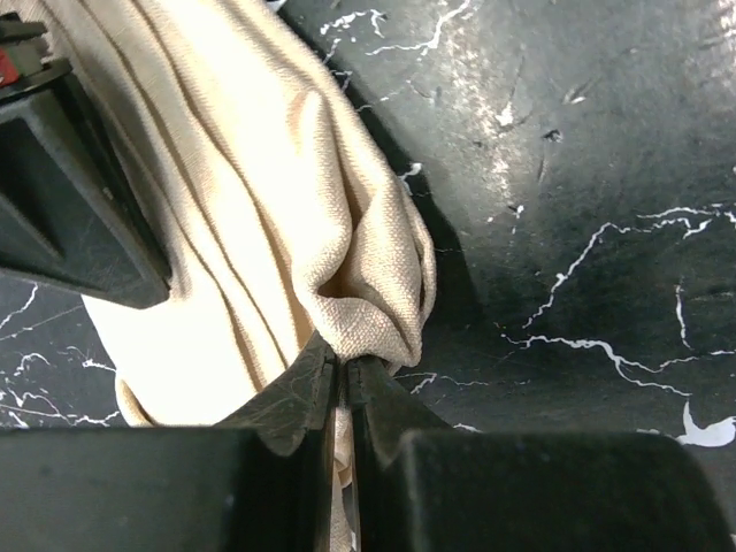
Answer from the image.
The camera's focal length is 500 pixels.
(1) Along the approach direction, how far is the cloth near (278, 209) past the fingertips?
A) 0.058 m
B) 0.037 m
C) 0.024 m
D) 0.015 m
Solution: B
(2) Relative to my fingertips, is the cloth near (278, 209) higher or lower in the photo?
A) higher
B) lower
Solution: A
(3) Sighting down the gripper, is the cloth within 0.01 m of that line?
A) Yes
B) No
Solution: B
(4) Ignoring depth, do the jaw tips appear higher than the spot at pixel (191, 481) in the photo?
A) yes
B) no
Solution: A
